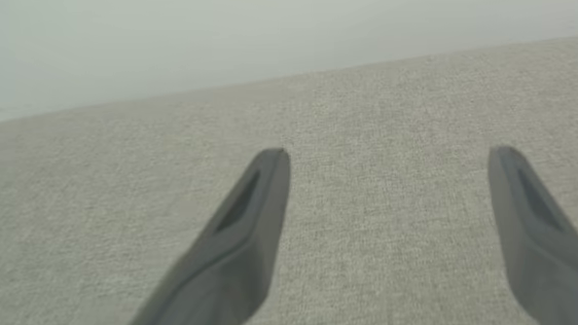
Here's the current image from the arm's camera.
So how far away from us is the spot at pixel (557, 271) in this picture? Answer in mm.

69 millimeters

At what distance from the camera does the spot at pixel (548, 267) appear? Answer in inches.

2.8 inches

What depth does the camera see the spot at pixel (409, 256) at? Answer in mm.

201 millimeters

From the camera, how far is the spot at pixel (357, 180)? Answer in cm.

25.0 centimeters

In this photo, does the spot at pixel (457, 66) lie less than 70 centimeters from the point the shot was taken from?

yep

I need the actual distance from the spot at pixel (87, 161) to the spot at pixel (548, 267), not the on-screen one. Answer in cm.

30.4 centimeters

